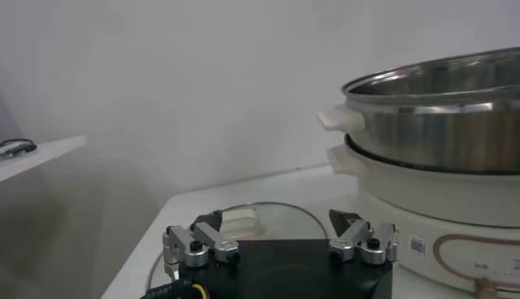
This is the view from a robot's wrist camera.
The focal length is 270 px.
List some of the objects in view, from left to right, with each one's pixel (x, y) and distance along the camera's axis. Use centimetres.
black cable: [23, 145]; 49.6 cm
white electric cooker: [432, 150]; 24.4 cm
stainless steel steamer pot: [457, 114]; 21.9 cm

